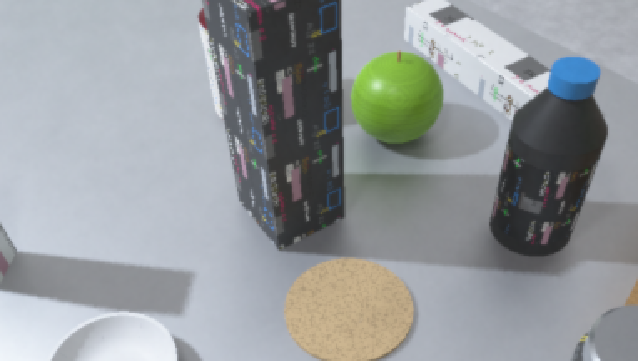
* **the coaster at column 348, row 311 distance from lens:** 49.5 cm
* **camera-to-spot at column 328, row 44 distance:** 45.0 cm
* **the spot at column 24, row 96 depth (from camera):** 73.1 cm
